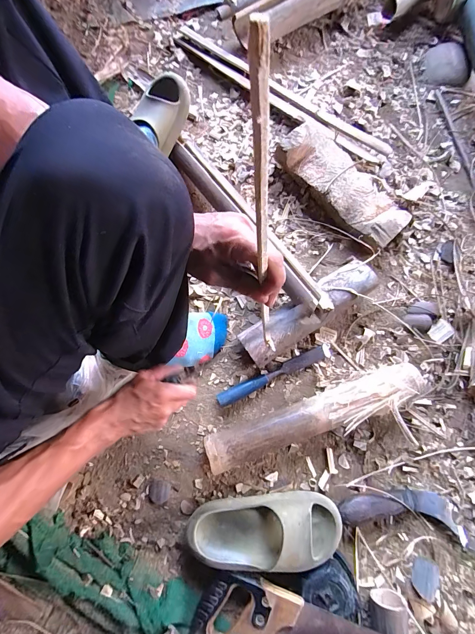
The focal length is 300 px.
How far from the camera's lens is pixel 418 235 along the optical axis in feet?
2.070

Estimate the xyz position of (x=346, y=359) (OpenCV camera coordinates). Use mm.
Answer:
(212, 83, 587)

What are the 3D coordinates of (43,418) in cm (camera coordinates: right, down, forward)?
(-29.8, 15.6, 46.4)

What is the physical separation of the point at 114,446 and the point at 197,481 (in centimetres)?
16.7

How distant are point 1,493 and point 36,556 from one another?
275 mm

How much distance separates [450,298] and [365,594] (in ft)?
1.788

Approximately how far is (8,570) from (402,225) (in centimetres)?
92.0

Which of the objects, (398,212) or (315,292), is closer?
(315,292)

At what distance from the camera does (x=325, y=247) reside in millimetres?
630

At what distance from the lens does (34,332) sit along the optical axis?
221mm

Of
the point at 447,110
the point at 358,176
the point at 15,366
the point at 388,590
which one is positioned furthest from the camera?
the point at 447,110

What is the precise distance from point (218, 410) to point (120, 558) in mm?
289

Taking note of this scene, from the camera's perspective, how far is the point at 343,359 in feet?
1.923

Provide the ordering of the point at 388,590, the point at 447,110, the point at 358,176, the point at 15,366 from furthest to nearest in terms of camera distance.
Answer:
the point at 447,110, the point at 358,176, the point at 388,590, the point at 15,366

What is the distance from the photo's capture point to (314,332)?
58.5 centimetres

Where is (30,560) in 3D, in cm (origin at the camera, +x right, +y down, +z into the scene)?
(-34.0, 39.9, 49.6)

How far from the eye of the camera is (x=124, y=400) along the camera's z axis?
40.8 cm

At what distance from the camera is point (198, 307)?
60.6 centimetres

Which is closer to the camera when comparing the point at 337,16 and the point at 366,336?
the point at 366,336

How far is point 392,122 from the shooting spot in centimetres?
68.7

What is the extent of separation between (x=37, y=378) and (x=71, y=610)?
0.500 meters

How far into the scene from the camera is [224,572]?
485 mm

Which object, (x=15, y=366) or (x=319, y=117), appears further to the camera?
(x=319, y=117)
